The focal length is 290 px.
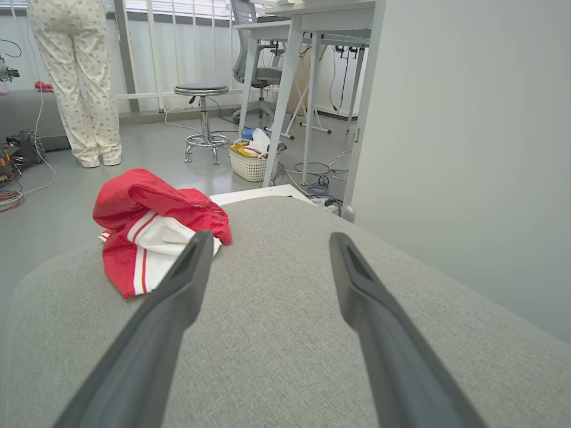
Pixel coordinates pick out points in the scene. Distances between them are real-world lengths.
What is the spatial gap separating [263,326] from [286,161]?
1676mm

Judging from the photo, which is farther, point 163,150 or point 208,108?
point 208,108

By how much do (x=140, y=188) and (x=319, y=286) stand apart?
0.238m

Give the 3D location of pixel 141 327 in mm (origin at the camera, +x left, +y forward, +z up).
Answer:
(34, 66, -27)

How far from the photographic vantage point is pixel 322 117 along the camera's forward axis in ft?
10.037

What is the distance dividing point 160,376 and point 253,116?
10.245 feet

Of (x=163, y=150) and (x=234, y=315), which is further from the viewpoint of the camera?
(x=163, y=150)

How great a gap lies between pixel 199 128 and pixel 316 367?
269.3 cm

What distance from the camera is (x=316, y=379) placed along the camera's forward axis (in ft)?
0.831

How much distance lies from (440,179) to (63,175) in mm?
1929

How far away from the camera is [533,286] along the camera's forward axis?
20.30 inches

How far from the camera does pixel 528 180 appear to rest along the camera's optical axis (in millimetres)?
485

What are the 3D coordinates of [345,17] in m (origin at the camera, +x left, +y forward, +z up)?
(-0.167, 0.809, 0.545)

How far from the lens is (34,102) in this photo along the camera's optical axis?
1.733 metres

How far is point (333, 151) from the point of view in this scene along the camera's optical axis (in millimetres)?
2141

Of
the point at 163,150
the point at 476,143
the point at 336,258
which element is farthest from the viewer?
the point at 163,150

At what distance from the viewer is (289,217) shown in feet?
1.705

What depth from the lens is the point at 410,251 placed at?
0.702 meters

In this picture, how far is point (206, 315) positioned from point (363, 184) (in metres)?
0.580

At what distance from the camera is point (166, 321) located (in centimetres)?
7.1

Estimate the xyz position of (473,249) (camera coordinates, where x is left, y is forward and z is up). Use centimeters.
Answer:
(-35.9, 58.3, -6.9)

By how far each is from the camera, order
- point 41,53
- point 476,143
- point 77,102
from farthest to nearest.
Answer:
1. point 77,102
2. point 41,53
3. point 476,143

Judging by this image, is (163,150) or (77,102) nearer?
(77,102)
